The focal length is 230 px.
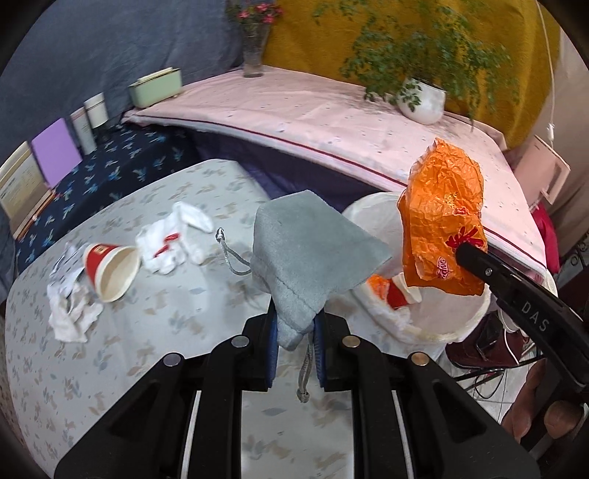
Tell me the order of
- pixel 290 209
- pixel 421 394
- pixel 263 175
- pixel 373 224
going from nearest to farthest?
pixel 421 394, pixel 290 209, pixel 373 224, pixel 263 175

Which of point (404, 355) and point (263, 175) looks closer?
point (404, 355)

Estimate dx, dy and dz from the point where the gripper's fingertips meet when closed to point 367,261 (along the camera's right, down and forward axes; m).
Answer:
(0.040, -0.023, -0.011)

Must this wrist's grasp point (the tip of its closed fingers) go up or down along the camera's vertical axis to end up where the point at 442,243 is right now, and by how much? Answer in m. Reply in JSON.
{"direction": "up", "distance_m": 0.031}

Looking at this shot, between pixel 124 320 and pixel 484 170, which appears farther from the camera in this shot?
pixel 484 170

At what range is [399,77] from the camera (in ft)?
1.642

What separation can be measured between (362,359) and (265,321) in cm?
4.4

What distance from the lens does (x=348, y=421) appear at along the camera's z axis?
0.520 ft

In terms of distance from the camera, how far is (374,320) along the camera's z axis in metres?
0.223

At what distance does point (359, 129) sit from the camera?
0.468 m

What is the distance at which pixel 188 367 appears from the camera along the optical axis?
6.6 centimetres

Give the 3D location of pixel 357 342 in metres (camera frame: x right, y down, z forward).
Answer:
(0.023, 0.038, 0.076)

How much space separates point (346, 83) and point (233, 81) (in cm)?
49.4

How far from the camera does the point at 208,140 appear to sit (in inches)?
26.85

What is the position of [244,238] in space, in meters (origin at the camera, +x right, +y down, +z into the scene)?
(-0.066, -0.001, 0.291)

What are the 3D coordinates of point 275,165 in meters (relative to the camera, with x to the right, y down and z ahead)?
(-0.060, -0.219, 0.654)

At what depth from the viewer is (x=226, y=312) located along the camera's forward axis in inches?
8.89

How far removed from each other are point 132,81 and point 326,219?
39.47 inches

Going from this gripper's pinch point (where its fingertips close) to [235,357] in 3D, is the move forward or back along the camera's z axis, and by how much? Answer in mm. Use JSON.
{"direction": "back", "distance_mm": 62}

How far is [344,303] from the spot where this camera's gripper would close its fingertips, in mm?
123

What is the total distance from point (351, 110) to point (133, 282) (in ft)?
2.086

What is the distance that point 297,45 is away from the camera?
2.566 feet

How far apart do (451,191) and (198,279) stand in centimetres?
27.5

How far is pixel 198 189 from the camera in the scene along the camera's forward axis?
35.2 cm

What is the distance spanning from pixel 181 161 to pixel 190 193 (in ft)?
1.454

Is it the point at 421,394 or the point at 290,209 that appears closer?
the point at 421,394

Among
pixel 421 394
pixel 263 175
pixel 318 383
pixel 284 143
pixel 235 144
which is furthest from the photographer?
pixel 263 175
